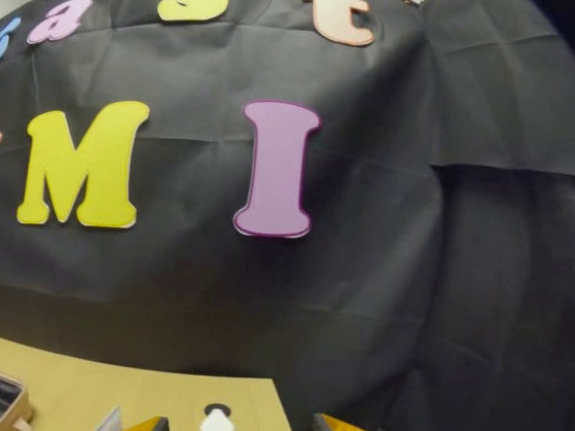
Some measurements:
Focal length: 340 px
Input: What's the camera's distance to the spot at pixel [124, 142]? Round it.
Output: 0.70 metres from the camera.
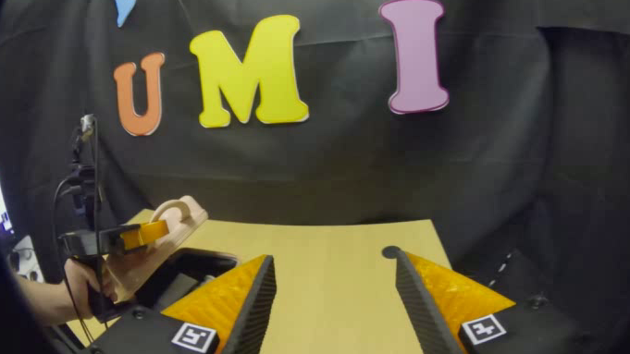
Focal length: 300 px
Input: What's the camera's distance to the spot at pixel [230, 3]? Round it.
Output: 0.74 metres from the camera.
